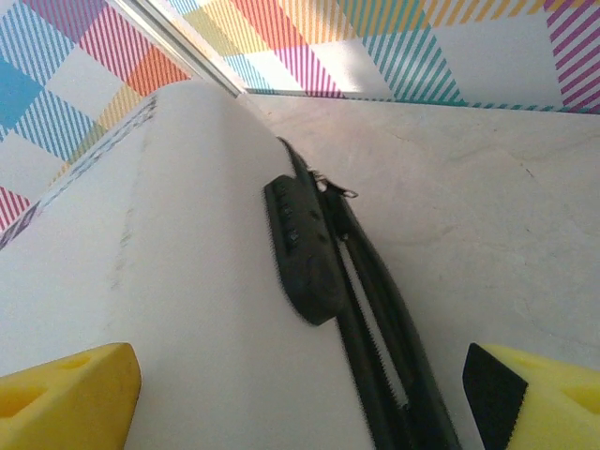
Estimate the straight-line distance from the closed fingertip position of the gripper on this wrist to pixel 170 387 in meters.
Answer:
0.036

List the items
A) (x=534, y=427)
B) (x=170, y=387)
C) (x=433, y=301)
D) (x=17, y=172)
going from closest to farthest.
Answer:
(x=534, y=427), (x=170, y=387), (x=433, y=301), (x=17, y=172)

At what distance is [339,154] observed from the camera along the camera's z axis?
1.400ft

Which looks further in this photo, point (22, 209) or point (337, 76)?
point (22, 209)

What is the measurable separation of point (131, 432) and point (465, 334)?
223 mm

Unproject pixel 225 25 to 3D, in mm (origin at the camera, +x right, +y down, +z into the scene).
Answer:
(-101, -290, 529)

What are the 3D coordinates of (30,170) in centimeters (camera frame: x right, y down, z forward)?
(-45.0, -9.5, 61.8)

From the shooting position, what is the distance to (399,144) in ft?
1.224

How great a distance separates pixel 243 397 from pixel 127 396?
0.029m

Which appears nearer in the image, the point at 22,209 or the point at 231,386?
the point at 231,386

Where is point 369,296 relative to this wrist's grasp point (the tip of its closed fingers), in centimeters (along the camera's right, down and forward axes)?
(3.5, -0.1, 8.6)

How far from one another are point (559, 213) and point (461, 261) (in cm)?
7.0

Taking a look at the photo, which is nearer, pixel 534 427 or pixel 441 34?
pixel 534 427

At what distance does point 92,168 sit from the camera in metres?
0.216

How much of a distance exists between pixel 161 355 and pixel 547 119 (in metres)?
0.320

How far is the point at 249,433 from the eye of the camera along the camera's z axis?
94 millimetres

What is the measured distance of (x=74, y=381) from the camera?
7.2 cm

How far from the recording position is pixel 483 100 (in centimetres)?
34.1

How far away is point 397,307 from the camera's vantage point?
0.176m

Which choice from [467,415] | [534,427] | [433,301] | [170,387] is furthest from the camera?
[433,301]

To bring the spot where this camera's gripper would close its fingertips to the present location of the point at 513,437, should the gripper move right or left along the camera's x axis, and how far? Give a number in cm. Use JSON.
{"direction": "right", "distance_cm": 4.3}

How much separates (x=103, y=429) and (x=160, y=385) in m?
0.020

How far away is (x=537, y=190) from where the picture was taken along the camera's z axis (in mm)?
264

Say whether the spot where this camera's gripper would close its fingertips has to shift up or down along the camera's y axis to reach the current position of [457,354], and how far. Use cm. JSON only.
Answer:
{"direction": "down", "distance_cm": 5.1}

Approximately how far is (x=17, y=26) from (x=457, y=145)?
655mm

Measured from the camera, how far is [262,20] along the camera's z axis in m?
0.454

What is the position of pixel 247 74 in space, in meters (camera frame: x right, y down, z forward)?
(-0.083, -0.264, 0.639)
